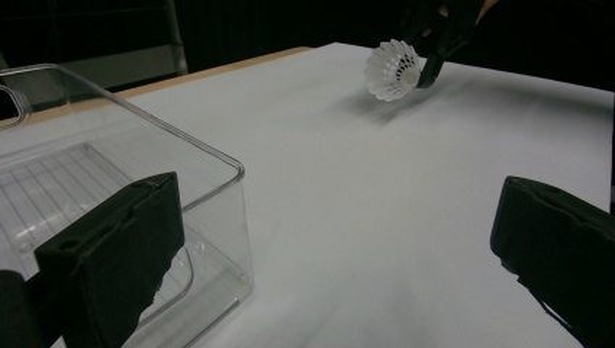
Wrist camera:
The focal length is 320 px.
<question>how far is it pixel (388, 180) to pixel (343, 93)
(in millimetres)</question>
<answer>I get 208 mm.</answer>
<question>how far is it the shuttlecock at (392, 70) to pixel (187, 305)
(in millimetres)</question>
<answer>I get 334 mm.</answer>
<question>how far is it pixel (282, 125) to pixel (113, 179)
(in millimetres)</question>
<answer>I get 171 mm.</answer>
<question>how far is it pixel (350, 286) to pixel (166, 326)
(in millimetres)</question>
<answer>I get 97 mm.</answer>
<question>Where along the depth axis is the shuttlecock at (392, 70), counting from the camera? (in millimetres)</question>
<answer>371 mm or so.</answer>
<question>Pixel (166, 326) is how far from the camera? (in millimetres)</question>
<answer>I'd say 127 mm.</answer>
